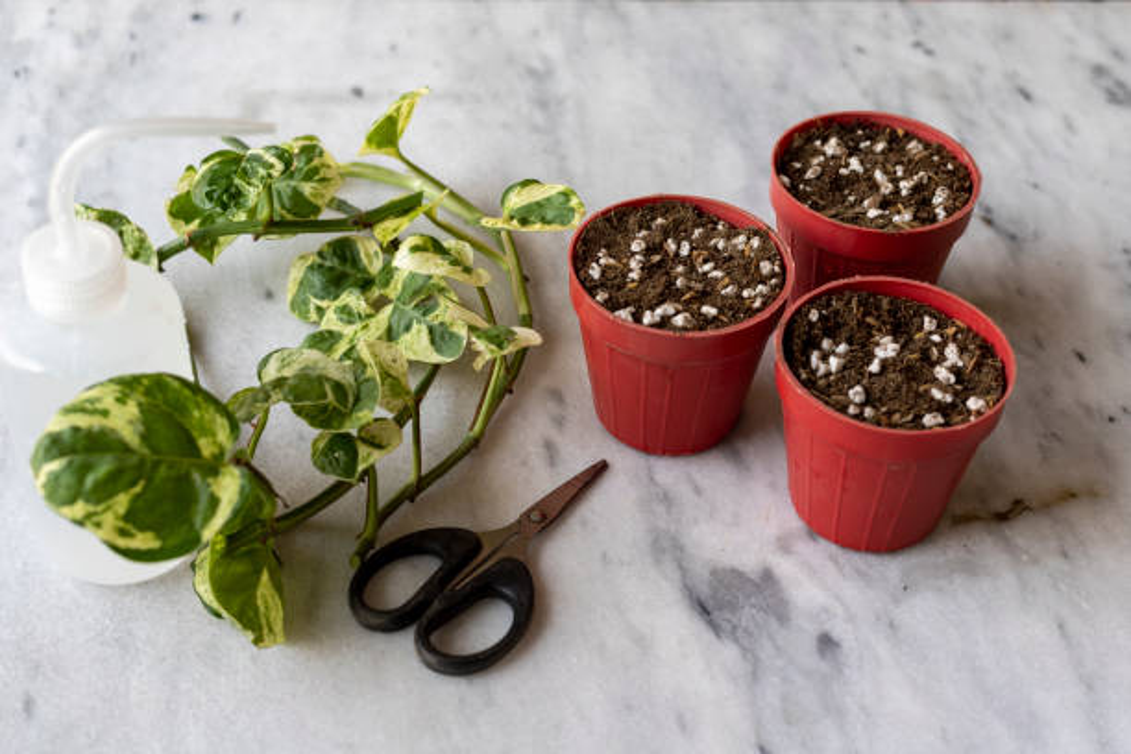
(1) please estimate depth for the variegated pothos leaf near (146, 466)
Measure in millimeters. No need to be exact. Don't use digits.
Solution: Six hundred fifty-three millimetres.
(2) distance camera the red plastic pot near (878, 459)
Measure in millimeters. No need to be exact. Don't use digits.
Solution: Seven hundred thirty-three millimetres.
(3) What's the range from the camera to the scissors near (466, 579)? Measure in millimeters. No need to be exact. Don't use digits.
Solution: Seven hundred forty-six millimetres.
